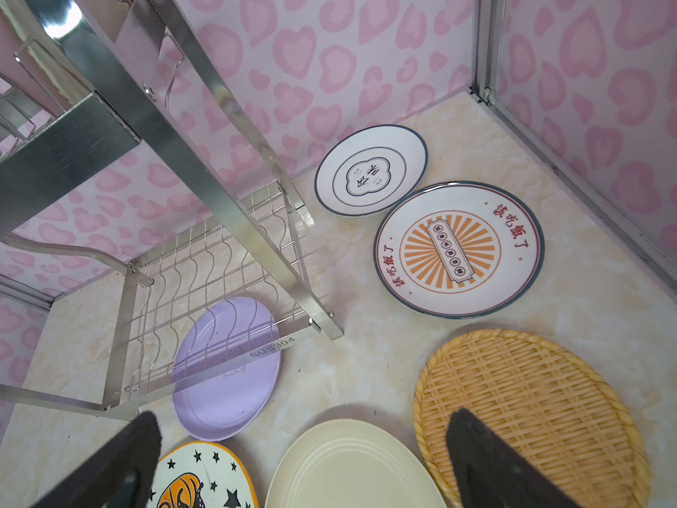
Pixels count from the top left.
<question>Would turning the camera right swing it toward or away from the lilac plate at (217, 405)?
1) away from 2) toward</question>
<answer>1)</answer>
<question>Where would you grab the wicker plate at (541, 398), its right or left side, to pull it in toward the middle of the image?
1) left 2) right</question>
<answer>1)</answer>
